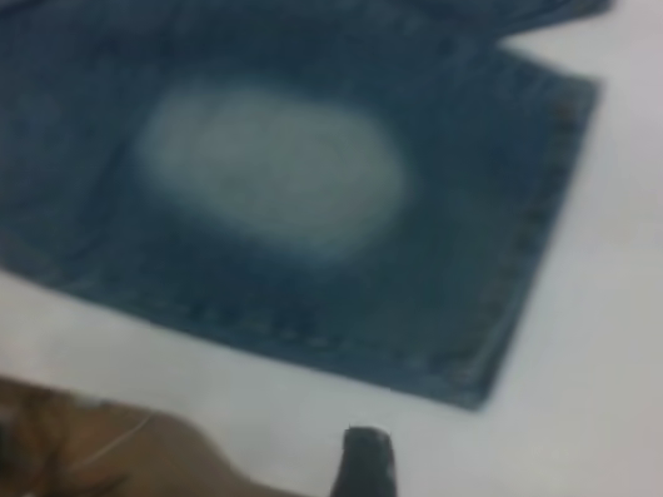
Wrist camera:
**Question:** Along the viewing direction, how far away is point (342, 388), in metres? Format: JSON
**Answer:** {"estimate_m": 0.406}

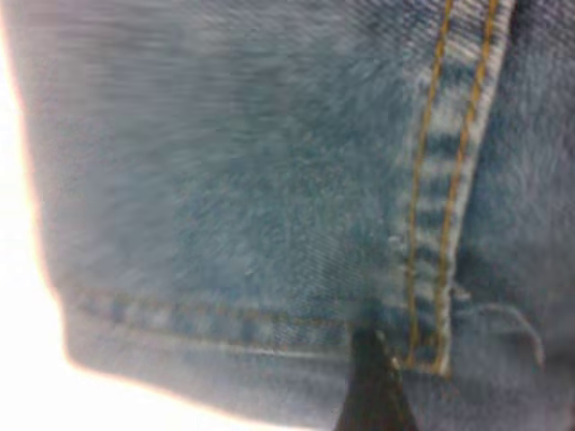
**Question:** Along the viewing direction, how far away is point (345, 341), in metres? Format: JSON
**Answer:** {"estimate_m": 0.130}

